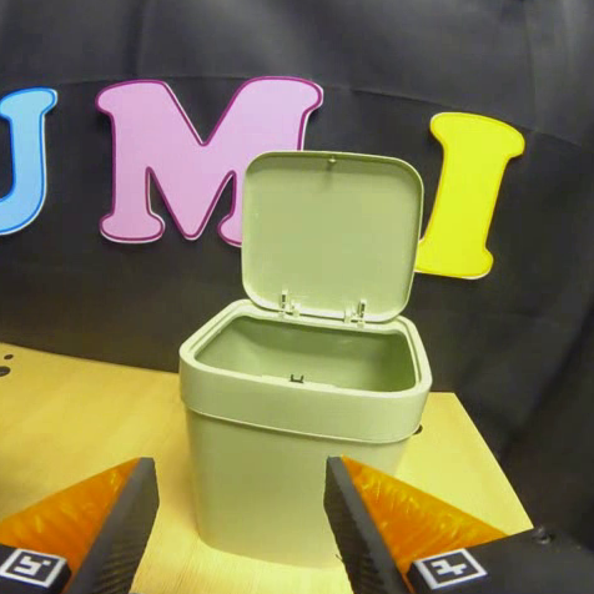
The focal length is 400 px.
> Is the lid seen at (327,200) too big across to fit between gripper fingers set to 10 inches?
no
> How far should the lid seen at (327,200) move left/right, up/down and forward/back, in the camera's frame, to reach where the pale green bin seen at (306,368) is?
0.4 inches left, 8.8 inches down, 3.3 inches forward
